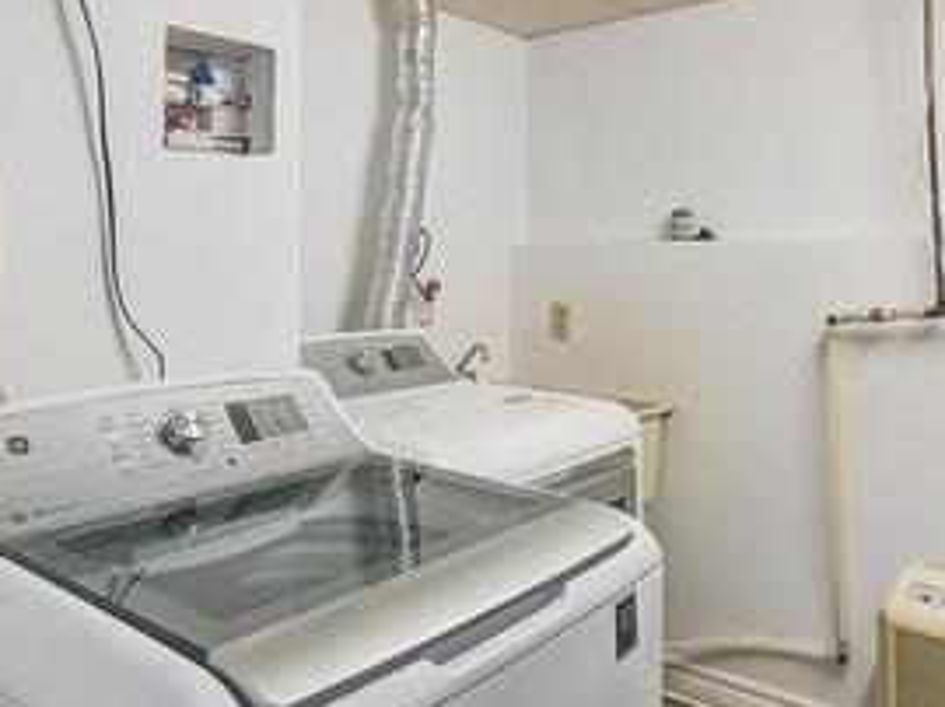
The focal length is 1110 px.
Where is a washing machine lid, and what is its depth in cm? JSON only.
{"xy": [327, 575], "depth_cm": 113.7}
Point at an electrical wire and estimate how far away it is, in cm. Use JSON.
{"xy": [106, 166], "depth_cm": 159.4}
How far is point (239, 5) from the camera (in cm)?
175.2
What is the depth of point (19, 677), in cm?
97.5
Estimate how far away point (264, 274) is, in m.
1.848
